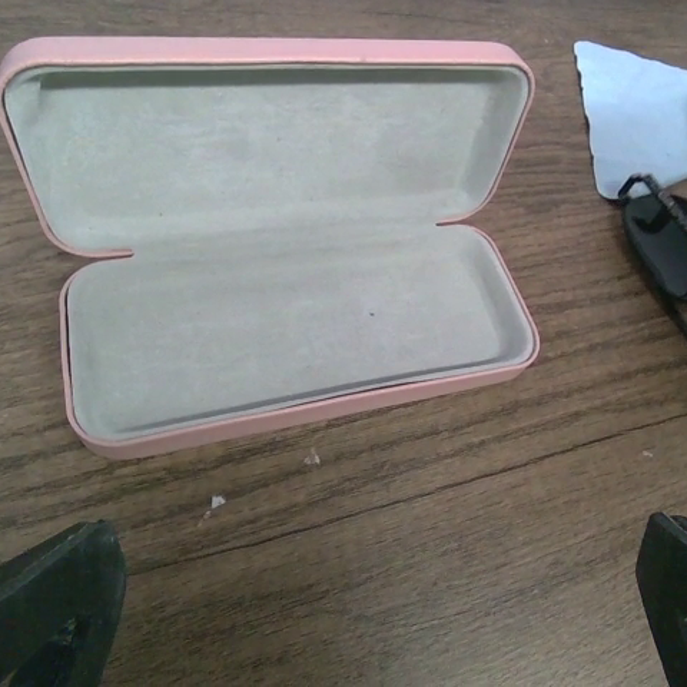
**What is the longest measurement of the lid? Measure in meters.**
0.162m

